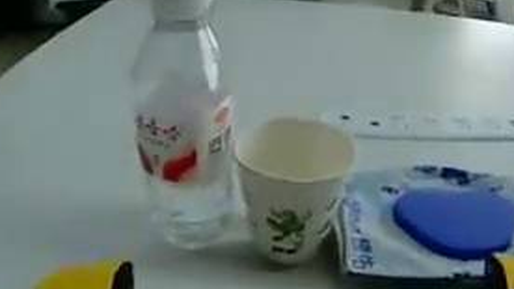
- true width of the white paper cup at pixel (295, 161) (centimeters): 5.6
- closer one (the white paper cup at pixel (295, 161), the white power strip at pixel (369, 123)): white paper cup
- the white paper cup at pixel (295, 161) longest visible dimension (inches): 3.7
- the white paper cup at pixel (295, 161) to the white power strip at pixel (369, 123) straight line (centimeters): 19.1
